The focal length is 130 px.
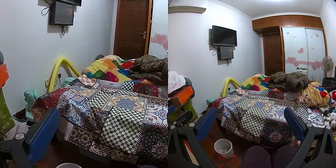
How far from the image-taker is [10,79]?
115.0cm

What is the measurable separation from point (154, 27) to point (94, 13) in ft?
3.997

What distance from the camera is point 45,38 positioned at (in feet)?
4.658

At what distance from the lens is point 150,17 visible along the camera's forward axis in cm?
204.4

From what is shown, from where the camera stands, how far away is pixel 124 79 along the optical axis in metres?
1.122

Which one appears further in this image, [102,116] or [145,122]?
[102,116]

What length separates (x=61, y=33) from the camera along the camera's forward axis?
162.2cm

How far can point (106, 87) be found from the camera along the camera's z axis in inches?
44.01

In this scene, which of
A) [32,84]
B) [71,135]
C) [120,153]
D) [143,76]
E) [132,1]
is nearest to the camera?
[120,153]

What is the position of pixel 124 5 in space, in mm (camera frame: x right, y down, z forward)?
(957, -1996, 2739)

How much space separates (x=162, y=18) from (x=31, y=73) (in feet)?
8.053

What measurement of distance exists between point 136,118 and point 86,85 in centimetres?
57.7

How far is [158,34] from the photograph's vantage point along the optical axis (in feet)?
6.872

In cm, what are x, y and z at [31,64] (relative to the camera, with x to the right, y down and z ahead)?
(-59.3, -20.6, 135.6)

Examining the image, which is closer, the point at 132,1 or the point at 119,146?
the point at 119,146

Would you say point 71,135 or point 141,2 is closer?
point 71,135

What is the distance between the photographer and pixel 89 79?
1226 mm

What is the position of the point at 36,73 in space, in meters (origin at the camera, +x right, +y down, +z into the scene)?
(-0.563, -0.108, 1.445)

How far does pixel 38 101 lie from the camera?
0.806 metres

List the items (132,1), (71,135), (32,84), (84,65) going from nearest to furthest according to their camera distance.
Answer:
1. (71,135)
2. (32,84)
3. (84,65)
4. (132,1)

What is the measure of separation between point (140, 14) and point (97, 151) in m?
3.133

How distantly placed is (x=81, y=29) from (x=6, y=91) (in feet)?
4.937

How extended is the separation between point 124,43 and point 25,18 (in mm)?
2646
